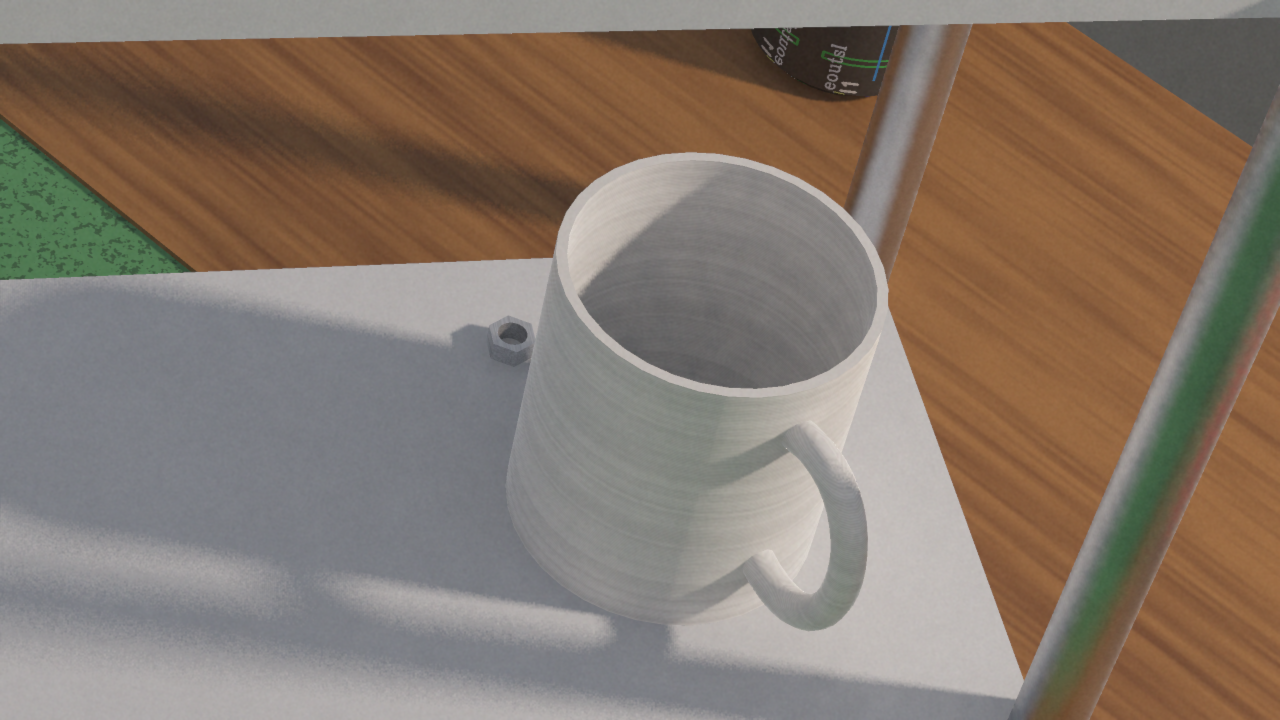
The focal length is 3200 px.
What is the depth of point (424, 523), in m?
0.896
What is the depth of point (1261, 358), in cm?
101.8
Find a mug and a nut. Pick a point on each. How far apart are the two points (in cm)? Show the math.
Mug: pixel (681, 455), depth ≈ 83.5 cm
Nut: pixel (512, 332), depth ≈ 94.8 cm
Gap in the image plane ≈ 5.9 cm
Depth gap = 94.8 − 83.5 = 11.3 cm
Total distance = √(gap in the image plane² + depth gap²) = √(5.9² + 11.3²) = 12.7 cm
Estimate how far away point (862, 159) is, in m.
0.973
